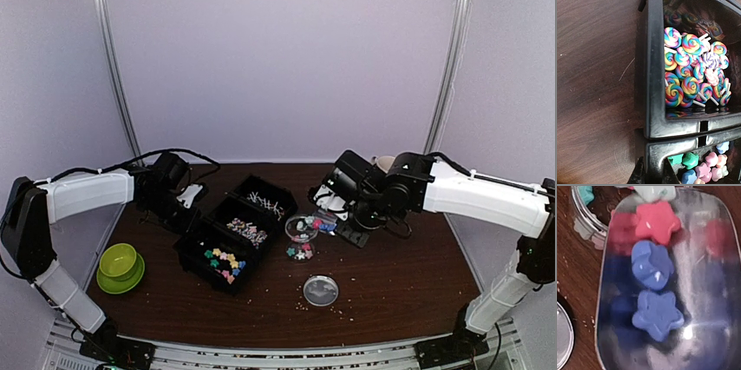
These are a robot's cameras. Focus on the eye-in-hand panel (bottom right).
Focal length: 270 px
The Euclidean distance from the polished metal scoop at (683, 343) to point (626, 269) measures 3.8 cm.
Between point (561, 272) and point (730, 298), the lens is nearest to point (730, 298).
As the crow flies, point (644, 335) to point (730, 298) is 3.7 cm.
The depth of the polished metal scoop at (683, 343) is 10.0 cm.
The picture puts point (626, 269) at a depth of 11.1 cm.
